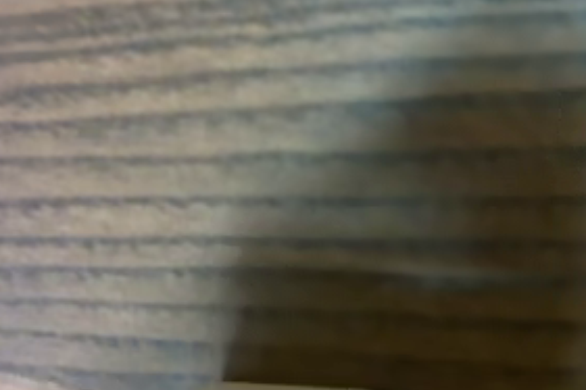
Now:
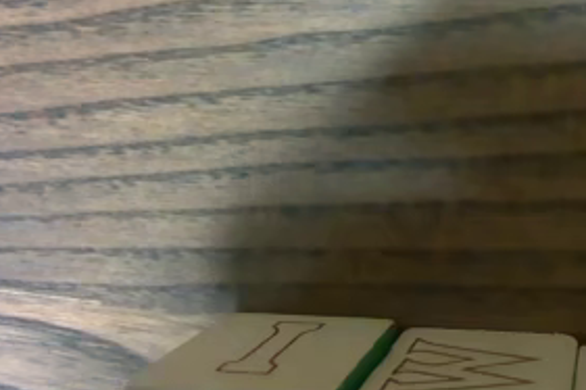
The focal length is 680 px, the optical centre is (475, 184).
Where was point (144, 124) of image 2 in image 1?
[115, 221]
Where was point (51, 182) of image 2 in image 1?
[19, 269]
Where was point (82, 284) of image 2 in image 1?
[41, 367]
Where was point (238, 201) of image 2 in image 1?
[198, 298]
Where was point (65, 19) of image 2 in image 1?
[48, 120]
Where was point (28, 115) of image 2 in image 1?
[3, 205]
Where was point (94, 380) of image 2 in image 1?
out of view
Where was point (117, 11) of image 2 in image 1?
[98, 117]
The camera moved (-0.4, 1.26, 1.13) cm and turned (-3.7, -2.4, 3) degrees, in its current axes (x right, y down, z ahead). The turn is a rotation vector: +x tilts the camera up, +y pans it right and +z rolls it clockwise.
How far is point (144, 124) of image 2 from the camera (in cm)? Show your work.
Same point in image 1: (115, 221)
Lens distortion: small
Corrected for the turn = (115, 221) rotated by (3.7, 2.4, -3) degrees = (153, 194)
Disparity in y = 194 − 124 = 70 px
Pixels from centre = 194 − 184 = 10 px
Depth = (focal length × move down − pixels from centre × move ahead) / disparity = (680 × 1.26 − 10 × 1.13) / 70 = (856.8 − 11.3) / 70 = 845.5 / 70 = 12.1 cm
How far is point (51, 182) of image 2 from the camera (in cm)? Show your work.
Same point in image 1: (19, 269)
Lens distortion: small
Corrected for the turn = (19, 269) rotated by (3.7, 2.4, -3) degrees = (66, 245)
Disparity in y = 245 − 182 = 63 px
Pixels from centre = 245 − 184 = 61 px
Depth = (focal length × move down − pixels from centre × move ahead) / disparity = (680 × 1.26 − 61 × 1.13) / 63 = (856.8 − 68.93) / 63 = 787.87 / 63 = 12.5 cm
